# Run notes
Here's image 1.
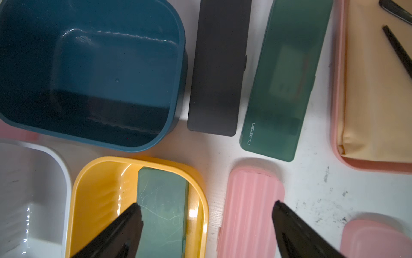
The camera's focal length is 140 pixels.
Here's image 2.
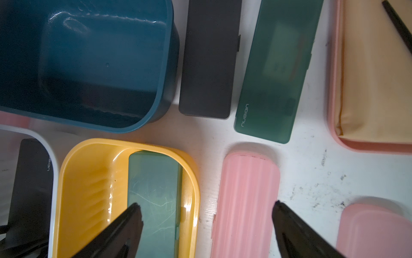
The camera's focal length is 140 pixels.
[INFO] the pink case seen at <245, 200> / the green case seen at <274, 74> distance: 15.8 centimeters.
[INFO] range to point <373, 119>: 17.2 centimeters.
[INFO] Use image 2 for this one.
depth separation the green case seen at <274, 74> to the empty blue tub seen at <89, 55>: 4.5 centimeters.
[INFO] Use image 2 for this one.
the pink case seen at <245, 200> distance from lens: 19.6 centimeters.
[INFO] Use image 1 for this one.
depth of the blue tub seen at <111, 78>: 22.8 centimeters.
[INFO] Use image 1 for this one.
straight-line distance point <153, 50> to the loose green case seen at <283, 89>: 19.2 centimeters.
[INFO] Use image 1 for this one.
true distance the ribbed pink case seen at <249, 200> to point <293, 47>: 19.7 centimeters.
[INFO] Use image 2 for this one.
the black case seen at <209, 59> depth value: 18.3 centimeters.
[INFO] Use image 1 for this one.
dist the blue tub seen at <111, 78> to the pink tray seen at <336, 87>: 32.2 centimeters.
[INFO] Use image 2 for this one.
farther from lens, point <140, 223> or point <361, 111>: Point <361, 111>.
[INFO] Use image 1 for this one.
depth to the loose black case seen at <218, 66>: 19.0 centimeters.
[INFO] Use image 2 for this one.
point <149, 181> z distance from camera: 19.1 centimeters.
